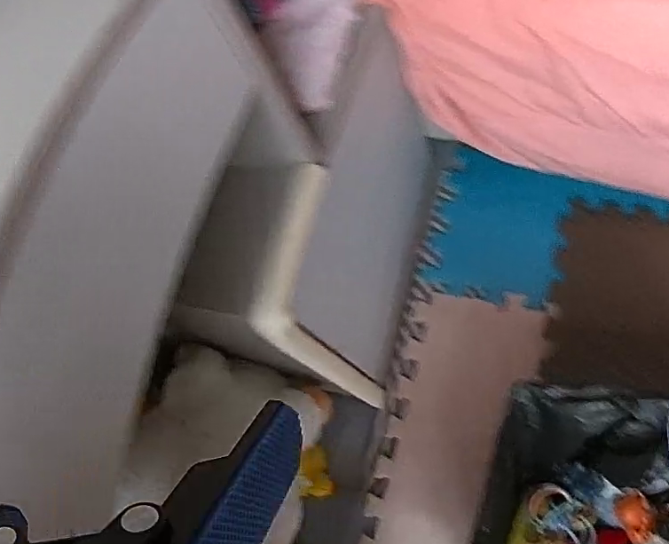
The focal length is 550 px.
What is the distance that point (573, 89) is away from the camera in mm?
685

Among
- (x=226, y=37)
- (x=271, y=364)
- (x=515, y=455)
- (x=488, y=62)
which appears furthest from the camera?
(x=271, y=364)

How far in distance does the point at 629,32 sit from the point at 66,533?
30.95 inches

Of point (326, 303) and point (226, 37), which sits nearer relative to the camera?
point (226, 37)

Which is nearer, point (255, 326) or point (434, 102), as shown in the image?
point (255, 326)

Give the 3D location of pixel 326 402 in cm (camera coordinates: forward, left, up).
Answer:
(82.8, 1.8, -19.9)

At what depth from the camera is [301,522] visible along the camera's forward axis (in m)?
0.87

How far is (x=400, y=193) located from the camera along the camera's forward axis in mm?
865

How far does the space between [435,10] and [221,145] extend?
15.86 inches

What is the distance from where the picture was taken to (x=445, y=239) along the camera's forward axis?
98.7 centimetres

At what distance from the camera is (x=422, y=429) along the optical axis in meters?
0.86

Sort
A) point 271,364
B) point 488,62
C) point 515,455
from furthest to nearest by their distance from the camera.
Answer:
point 271,364 → point 488,62 → point 515,455

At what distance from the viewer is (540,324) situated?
2.814ft

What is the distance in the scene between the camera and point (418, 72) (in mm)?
776

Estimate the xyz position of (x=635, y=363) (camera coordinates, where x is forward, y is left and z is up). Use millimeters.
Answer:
(768, -474, -152)

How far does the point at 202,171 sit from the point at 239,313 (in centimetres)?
17.9

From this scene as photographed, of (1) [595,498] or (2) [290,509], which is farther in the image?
(2) [290,509]

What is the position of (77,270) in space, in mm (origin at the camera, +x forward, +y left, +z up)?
(327, 169, 0)

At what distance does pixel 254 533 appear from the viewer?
94 millimetres

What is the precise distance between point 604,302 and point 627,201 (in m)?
0.21

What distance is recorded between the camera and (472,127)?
2.734 feet

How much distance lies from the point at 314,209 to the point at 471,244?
1.494ft

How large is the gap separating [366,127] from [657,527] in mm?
693
